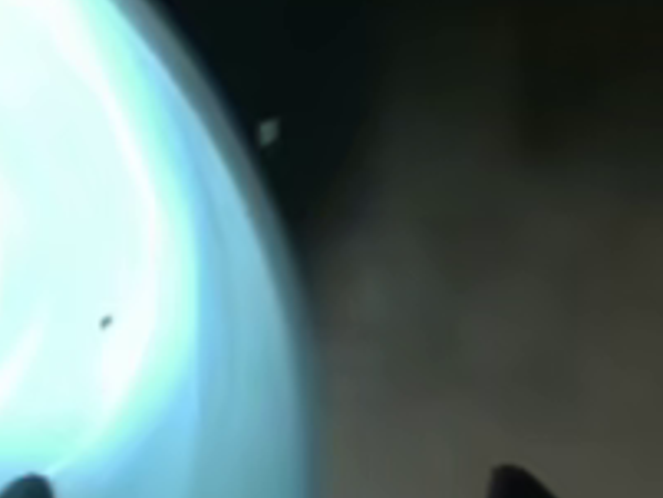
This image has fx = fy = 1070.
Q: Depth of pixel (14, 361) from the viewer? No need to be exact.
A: about 0.14 meters
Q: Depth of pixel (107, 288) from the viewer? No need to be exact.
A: about 0.14 meters
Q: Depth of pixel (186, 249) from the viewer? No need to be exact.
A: about 0.13 meters
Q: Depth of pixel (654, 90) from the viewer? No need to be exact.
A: about 0.14 meters
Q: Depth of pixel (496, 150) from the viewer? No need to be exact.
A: about 0.14 meters
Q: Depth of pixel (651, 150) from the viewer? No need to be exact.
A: about 0.14 meters
